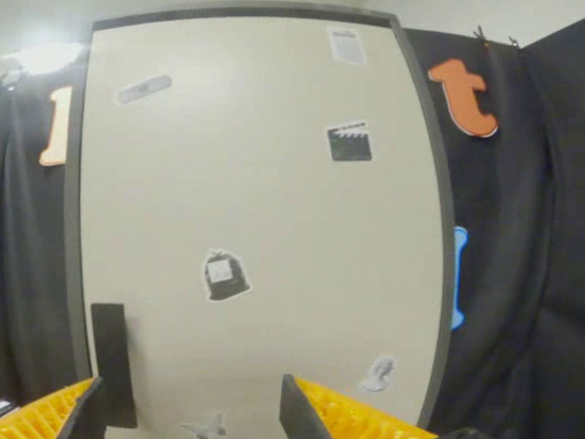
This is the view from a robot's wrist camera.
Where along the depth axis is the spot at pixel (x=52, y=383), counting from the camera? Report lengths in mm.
731 mm
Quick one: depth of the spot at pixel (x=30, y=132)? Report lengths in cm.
84.8 cm
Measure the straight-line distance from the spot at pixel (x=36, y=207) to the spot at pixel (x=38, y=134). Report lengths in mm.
285 mm
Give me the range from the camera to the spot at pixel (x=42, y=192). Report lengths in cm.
82.8 cm
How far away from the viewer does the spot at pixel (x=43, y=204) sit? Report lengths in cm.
82.3 cm
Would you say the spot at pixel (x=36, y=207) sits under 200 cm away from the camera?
yes
